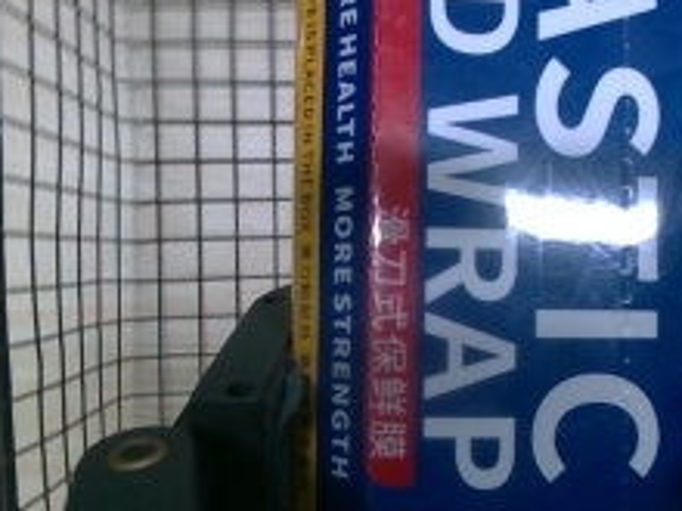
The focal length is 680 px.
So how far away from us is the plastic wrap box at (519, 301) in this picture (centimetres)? Roughly 7.2cm from the viewpoint.
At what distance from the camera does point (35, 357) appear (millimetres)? The camera is 227mm from point (35, 357).
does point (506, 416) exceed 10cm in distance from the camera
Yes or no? No
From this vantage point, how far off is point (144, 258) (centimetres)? 23.1cm from the camera.
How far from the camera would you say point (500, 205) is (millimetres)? 73mm, roughly.
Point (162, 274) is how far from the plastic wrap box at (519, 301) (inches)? They're about 7.0in apart.
